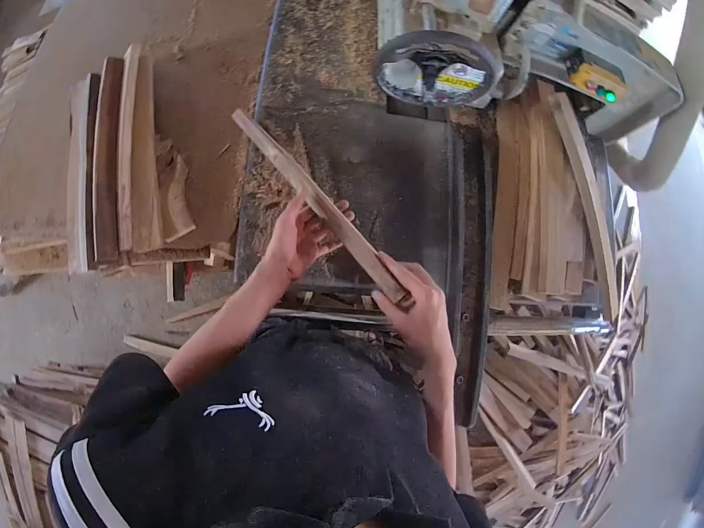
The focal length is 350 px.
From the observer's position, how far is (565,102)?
0.583 m

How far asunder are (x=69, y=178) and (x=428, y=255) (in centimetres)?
76.4

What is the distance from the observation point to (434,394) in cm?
44.8

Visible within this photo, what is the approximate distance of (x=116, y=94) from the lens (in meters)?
0.563

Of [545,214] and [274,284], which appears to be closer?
[274,284]

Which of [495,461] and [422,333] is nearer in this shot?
[422,333]

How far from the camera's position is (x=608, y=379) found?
0.981 m

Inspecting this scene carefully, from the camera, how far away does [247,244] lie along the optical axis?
623mm

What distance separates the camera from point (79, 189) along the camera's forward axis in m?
0.530

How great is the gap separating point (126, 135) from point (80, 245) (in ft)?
0.773

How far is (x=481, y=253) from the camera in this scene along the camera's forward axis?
0.654 meters

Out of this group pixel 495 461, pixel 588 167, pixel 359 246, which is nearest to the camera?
pixel 359 246

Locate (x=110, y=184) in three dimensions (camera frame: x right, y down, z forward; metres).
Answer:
(-0.465, -0.157, 0.551)

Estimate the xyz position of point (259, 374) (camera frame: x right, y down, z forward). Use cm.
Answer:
(-8.1, 9.9, 29.3)

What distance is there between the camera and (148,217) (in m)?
0.571

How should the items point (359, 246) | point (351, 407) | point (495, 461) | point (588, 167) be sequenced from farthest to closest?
point (495, 461) → point (588, 167) → point (359, 246) → point (351, 407)

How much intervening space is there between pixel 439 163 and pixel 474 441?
3.181 ft

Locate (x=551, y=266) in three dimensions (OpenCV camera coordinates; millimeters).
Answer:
(393, 5, 610)

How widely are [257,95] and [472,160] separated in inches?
18.16

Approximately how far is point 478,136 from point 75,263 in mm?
861

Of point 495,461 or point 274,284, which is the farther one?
point 495,461

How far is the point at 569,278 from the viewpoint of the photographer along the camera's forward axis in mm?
624

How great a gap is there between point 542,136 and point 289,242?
1.883 ft
